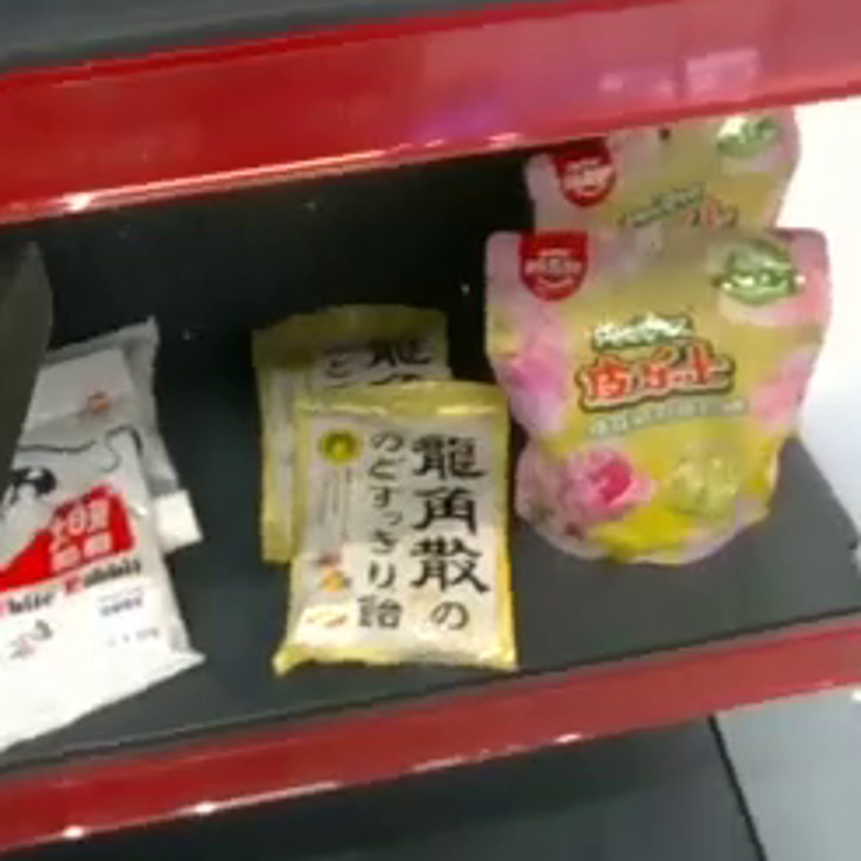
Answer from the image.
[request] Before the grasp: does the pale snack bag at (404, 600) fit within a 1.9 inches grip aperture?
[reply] no
